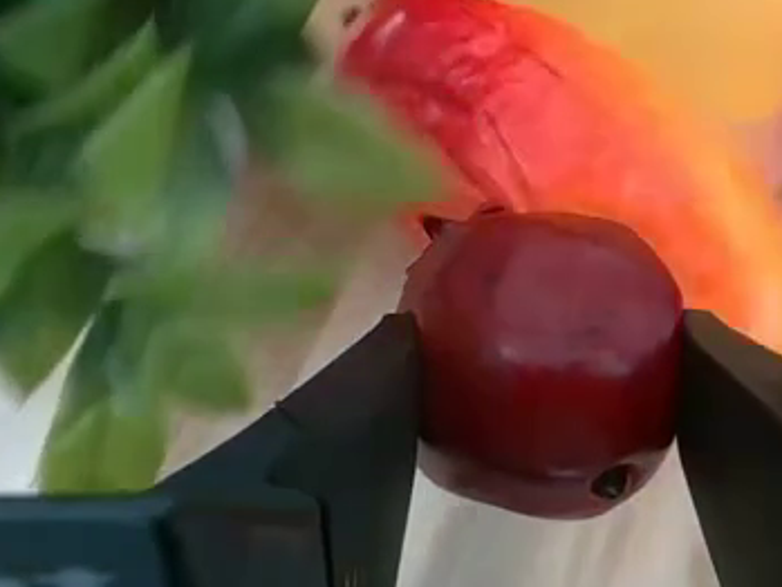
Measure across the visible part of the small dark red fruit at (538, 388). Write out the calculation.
Real size: about 4.1 cm
Edges: (534, 515), (545, 213)
Size in the image = sqrt((545 - 534)^2 + (515 - 213)^2) = 302 px
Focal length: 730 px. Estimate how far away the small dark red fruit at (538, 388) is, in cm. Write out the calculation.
Depth = focal length * real size / size in the image = 730 * 4.1 / 302 = 9.9 cm
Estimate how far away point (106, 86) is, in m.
0.10
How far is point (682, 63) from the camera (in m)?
0.20
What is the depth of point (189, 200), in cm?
7.9
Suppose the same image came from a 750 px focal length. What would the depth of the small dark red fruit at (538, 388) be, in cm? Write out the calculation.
Depth = focal length * real size / size in the image = 750 * 4.1 / 302 = 10.2 cm
